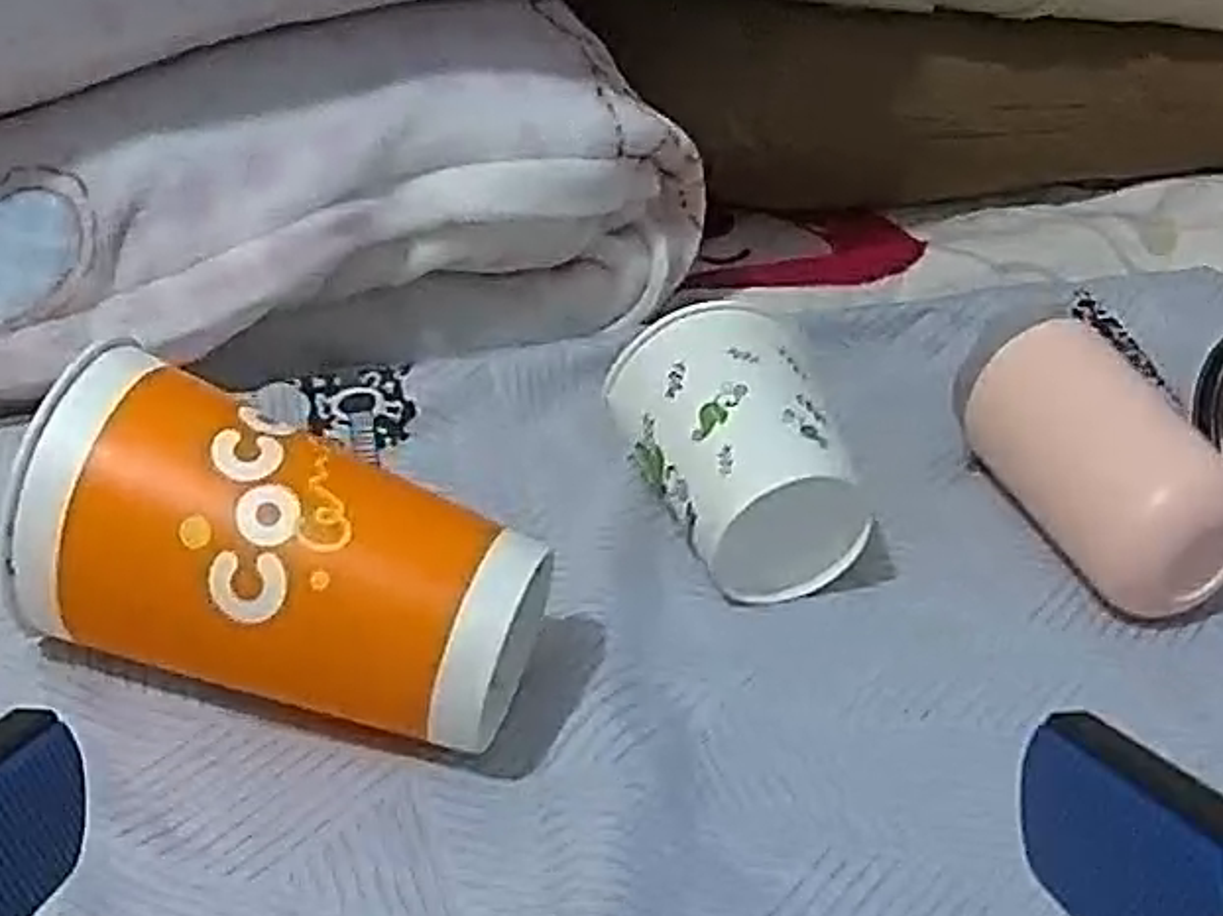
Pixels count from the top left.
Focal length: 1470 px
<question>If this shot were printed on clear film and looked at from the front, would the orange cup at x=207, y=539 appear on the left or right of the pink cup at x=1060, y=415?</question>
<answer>Left.</answer>
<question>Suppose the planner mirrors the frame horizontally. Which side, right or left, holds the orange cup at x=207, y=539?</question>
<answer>Right.</answer>
